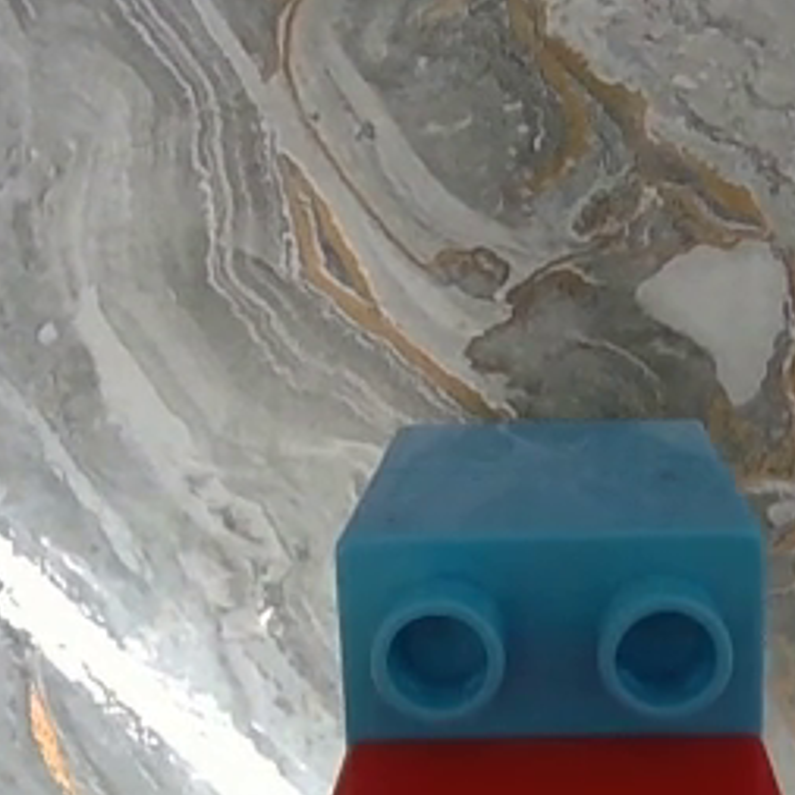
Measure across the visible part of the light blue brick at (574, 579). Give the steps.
True size ≈ 3.1 cm
Endpoints: (341, 584), (762, 576)
Apparent size = √((762 − 341)² + (584 − 576)²) = 421 px
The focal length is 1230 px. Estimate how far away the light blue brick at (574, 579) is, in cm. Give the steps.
Depth = focal length × true size ÷ apparent size = 1230 × 3.1 ÷ 421 = 9.1 cm
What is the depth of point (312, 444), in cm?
16.6
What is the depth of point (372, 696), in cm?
9.0
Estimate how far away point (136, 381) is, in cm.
16.4
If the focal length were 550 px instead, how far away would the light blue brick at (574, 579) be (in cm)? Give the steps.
Depth = focal length × true size ÷ apparent size = 550 × 3.1 ÷ 421 = 4.0 cm
